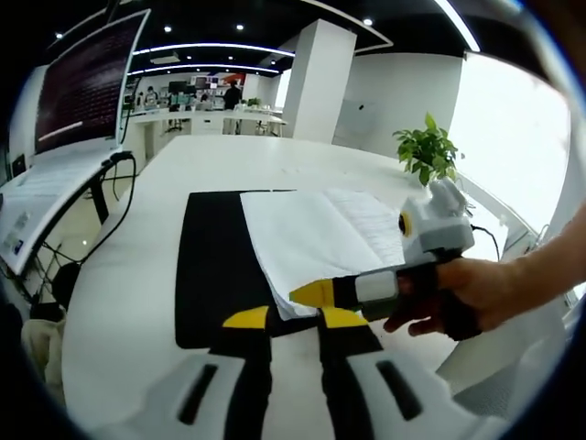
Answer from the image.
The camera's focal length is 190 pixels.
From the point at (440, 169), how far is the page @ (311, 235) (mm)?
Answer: 758 mm
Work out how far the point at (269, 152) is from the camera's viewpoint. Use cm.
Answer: 73.3 cm
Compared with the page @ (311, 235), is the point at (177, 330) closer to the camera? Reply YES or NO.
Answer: YES
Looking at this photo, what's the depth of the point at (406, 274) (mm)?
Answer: 128 mm
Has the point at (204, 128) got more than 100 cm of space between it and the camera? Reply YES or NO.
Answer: YES
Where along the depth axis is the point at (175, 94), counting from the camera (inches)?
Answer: 144.4 in
